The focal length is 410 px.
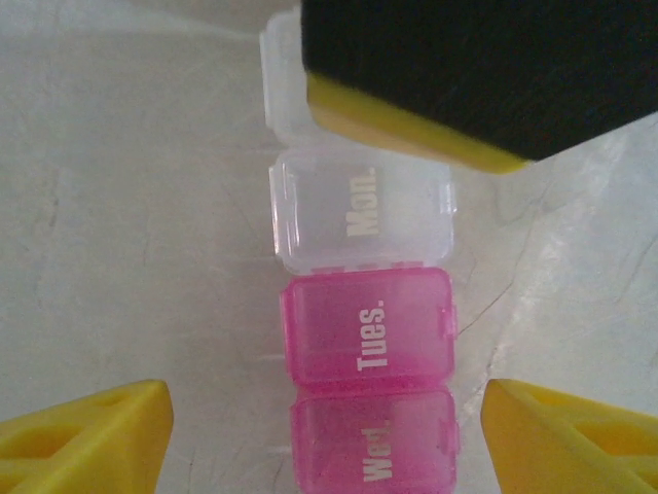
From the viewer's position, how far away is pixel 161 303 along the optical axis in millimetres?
115

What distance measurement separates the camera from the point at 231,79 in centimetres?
10.9

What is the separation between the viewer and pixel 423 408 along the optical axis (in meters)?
0.096

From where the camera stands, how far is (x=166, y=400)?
0.090m

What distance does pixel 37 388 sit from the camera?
0.118m

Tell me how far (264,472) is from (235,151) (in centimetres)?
9.5

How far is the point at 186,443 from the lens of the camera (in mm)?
120

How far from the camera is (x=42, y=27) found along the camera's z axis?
0.351 ft

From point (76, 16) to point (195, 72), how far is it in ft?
0.114

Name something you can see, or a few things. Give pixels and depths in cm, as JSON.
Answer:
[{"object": "pill box", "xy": [369, 336], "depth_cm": 9.4}]

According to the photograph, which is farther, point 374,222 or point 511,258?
point 511,258

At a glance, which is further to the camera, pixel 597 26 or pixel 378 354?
pixel 378 354

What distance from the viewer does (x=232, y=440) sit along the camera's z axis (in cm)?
12.0

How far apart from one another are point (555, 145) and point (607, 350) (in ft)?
0.311

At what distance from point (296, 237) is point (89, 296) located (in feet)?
0.221

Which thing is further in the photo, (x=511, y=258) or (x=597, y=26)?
(x=511, y=258)

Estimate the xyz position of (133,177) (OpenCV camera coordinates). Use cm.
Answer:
(-5.3, -2.0, 11.1)

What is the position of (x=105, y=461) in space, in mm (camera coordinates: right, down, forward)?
(-36, 35, 66)
